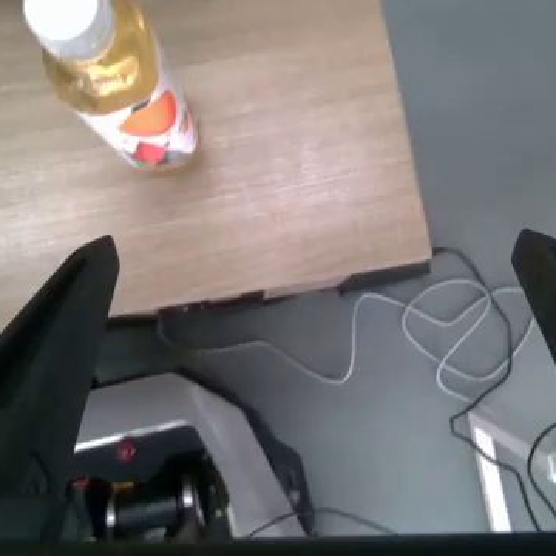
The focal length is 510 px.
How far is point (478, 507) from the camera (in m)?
1.092
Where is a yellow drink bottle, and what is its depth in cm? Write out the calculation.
Position in the image: (115, 77)
Edges: (64, 100), (161, 55)
Size in pixels = √((161 - 64)² + (100 - 55)²) = 107 px
Actual size ≈ 6.0 cm
Depth = focal length × actual size / size in pixels = 510 × 6.0 / 107 = 28.6 cm
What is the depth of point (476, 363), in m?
1.130
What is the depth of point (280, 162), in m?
0.407
